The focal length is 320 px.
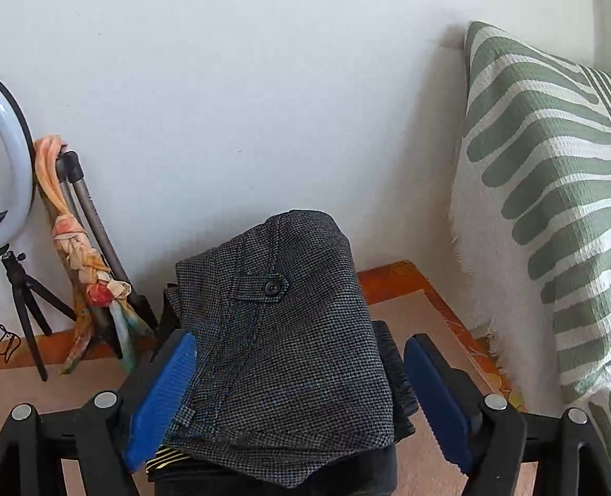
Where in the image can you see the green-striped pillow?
[571,214]

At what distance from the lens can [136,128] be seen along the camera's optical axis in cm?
32.4

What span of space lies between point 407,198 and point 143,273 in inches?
16.60

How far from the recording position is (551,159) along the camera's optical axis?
10.88 inches

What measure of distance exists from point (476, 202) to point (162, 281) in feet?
1.56

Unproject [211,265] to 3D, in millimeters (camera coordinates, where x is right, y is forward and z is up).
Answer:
(-112, 368, -20)

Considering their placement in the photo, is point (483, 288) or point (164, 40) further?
point (483, 288)

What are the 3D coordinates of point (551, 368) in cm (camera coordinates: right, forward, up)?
(32.1, 30.1, -15.3)

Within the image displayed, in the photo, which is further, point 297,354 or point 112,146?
point 112,146

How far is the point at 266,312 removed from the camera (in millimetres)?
322

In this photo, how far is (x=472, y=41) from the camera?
1.070 ft

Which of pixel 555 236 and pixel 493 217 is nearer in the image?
pixel 555 236

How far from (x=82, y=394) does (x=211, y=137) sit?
43.6 centimetres

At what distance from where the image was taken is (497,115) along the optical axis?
0.32m

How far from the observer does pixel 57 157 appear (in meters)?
0.29

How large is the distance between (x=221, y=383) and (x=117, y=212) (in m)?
0.27

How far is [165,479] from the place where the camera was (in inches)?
8.64

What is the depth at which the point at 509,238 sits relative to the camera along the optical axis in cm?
35.2
